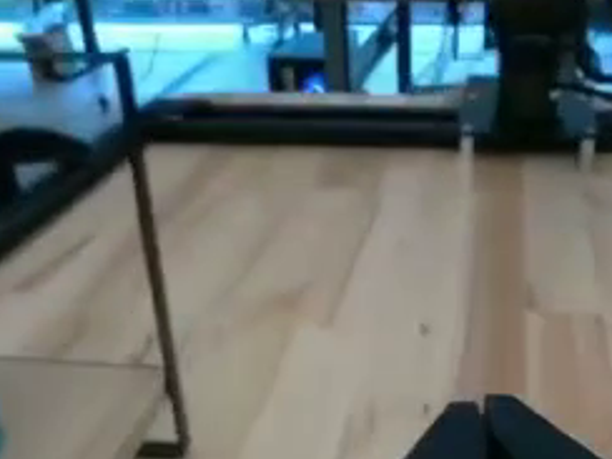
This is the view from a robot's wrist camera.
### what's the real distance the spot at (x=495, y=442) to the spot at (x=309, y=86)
103.3 in

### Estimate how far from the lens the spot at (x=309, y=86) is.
105.0 in

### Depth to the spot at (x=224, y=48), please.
159.4 in

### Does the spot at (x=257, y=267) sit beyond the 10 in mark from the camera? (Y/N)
Y

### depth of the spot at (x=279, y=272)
21.2 in

